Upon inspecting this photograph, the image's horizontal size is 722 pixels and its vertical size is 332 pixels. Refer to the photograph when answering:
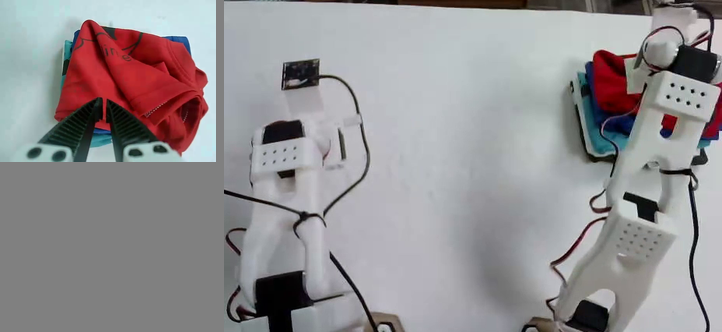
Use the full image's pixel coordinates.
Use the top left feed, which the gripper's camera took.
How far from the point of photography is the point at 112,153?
249 millimetres

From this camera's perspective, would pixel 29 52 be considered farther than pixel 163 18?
No

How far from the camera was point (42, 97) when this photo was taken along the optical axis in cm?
23.6

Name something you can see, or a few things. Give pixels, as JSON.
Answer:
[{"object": "rumpled red shirt", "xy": [135, 74]}]

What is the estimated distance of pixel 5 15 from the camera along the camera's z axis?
236mm

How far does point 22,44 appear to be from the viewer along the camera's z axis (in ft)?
0.778

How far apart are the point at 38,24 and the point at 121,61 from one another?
154mm

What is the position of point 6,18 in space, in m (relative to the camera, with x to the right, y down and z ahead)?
(-0.163, -0.098, 0.235)

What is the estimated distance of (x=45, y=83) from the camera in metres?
0.239

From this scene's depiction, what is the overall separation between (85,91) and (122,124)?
3.63 inches

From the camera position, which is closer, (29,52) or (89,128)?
(89,128)

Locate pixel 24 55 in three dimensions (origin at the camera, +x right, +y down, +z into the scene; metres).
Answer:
(-0.134, -0.040, 0.237)

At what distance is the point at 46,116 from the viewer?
23.5 centimetres

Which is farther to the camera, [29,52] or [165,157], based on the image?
[29,52]

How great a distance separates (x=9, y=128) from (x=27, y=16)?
174mm

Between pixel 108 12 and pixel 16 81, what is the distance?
187 mm

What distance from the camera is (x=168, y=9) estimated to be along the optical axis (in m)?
0.294

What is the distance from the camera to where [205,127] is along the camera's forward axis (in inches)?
11.20
